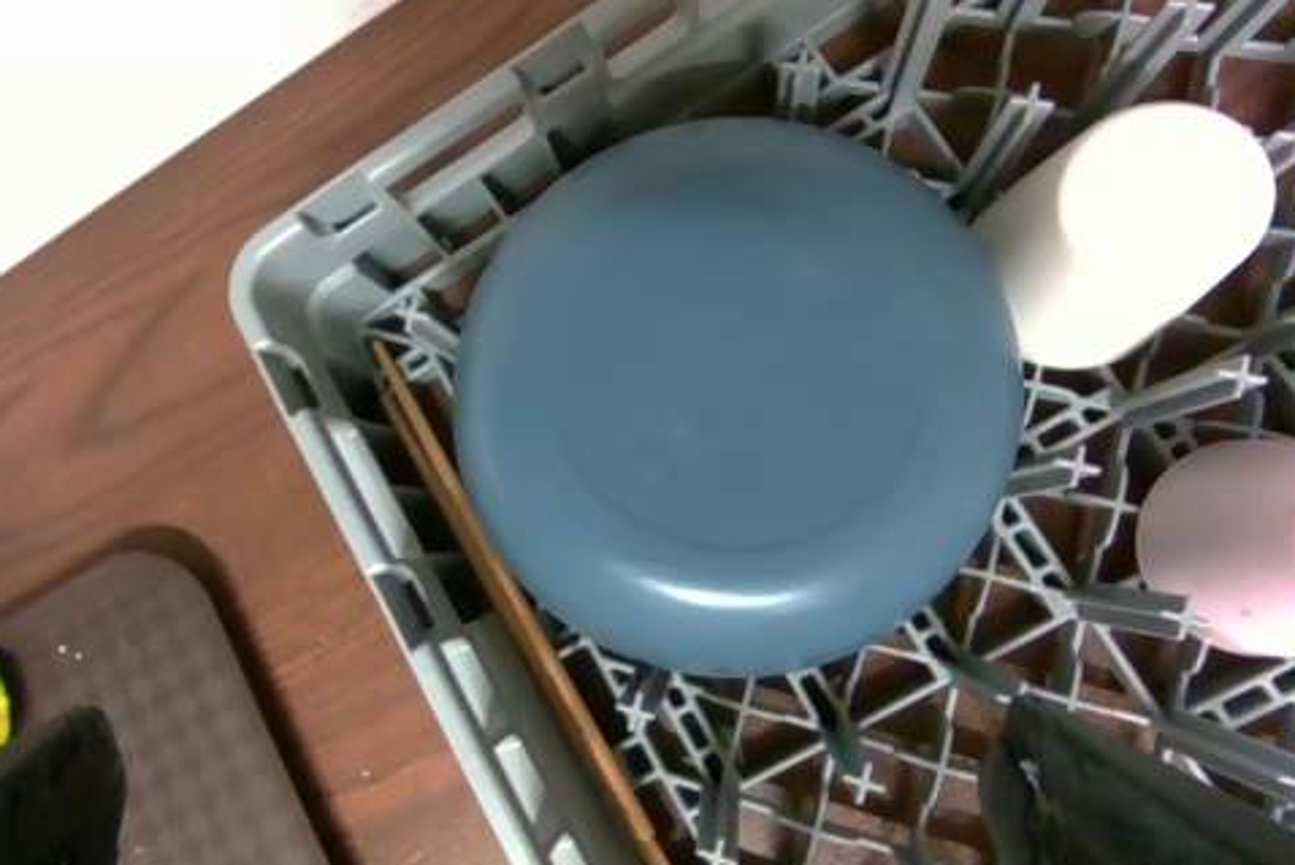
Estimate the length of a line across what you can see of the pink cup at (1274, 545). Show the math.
True size ~ 6.7 cm
Endpoints: (1274, 440), (1274, 654)
Size in pixels = 654 - 440 = 214 px
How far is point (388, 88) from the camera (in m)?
0.434
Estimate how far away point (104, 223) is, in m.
0.464
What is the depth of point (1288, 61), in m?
0.335
